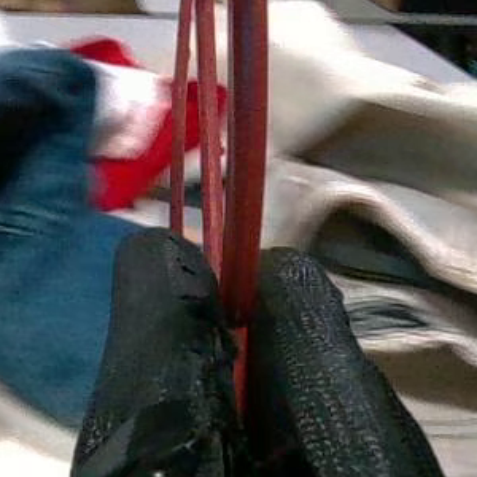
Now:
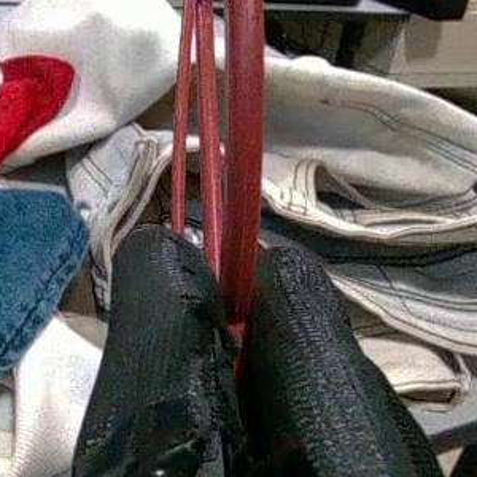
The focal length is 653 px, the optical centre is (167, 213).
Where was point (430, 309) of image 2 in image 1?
out of view
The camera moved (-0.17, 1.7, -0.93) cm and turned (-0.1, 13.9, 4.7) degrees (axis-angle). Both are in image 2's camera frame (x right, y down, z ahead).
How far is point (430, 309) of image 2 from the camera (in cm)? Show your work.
In image 1: out of view, so can't triangulate
Estimated depth ≈ 28.3 cm
